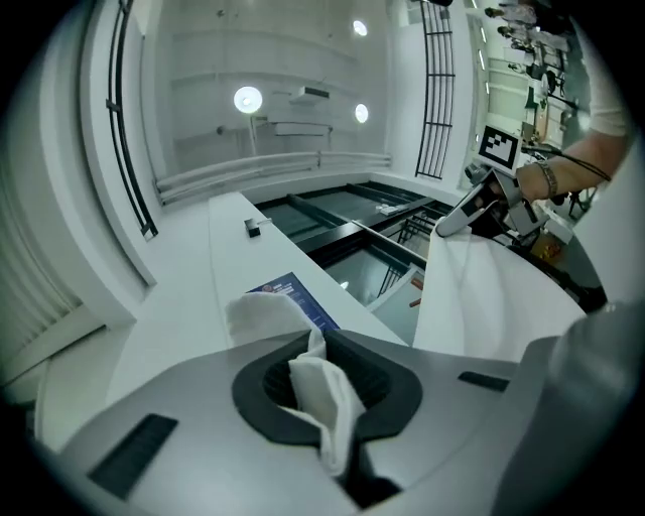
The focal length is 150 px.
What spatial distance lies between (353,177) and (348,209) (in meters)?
1.70

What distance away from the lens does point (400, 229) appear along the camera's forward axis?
1938mm

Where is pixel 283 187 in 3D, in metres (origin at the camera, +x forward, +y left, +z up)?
(2.905, 0.761, 1.366)

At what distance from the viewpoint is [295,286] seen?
0.68m

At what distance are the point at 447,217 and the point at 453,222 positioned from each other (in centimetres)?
1.1

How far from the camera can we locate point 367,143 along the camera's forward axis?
416.4 centimetres

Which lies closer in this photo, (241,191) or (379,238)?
(379,238)

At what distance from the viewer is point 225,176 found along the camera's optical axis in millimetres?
2292

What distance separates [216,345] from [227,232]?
3.124 ft

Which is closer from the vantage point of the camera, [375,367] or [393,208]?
[375,367]

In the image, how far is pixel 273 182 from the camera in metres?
2.75

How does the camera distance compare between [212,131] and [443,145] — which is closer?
[212,131]

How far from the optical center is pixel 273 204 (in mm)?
2900

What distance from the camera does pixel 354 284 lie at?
1.25m

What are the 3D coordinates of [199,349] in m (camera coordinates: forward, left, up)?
(0.427, 0.458, -0.355)

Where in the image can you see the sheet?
(483, 291)

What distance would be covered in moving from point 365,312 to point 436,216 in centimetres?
270.6

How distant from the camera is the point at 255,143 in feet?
9.28
